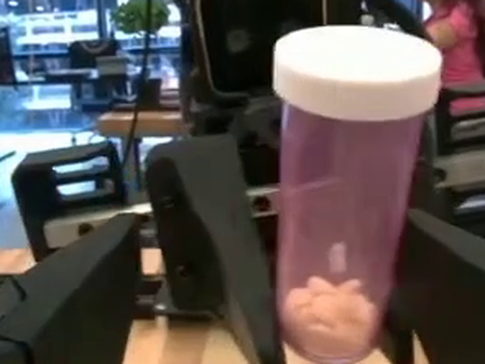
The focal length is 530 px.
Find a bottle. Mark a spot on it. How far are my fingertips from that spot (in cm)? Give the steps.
Where the fingertips would meet: at (265, 235), depth ≈ 11.0 cm
Bottle: at (344, 203), depth ≈ 8.9 cm
Ahead = object depth - fingertip depth = 8.9 - 11.0 = -2.1 cm
Right of the fingertips ≈ 1.1 cm
Down from the fingertips ≈ -0.9 cm
Distance = √(ahead² + right² + down²) = √((-2.1)² + 1.1² + (-0.9)²) = 2.5 cm
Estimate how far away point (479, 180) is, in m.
0.180
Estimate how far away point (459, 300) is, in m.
0.081
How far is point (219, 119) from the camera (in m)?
0.199
